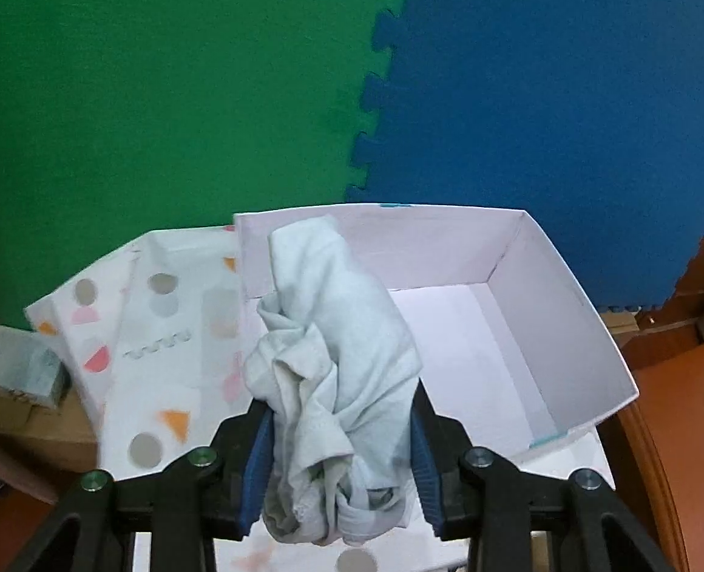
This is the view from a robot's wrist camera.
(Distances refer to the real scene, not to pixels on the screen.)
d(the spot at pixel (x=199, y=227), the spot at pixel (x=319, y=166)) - 17.3 centimeters
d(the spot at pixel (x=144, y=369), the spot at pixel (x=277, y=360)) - 27.3 centimeters
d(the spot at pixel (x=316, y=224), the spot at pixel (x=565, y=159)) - 52.6 centimeters
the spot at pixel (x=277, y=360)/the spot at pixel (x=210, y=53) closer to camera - the spot at pixel (x=277, y=360)
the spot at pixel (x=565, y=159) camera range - 49.4 centimeters
